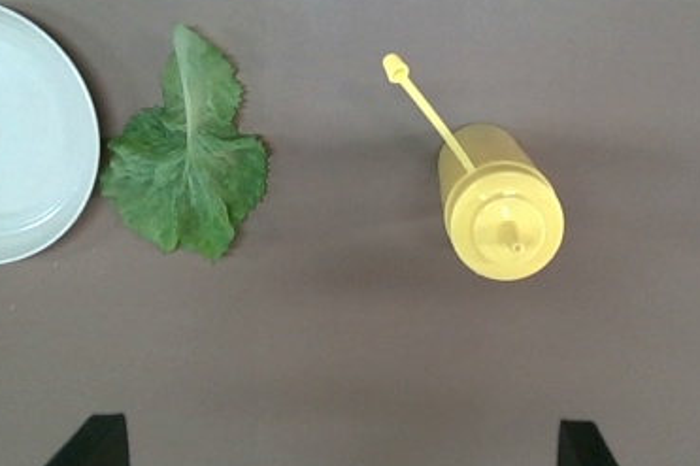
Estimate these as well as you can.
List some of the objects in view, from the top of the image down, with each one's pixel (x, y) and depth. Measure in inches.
- green lettuce leaf: [180, 174]; 21.1 in
- yellow cup with straw: [502, 217]; 15.0 in

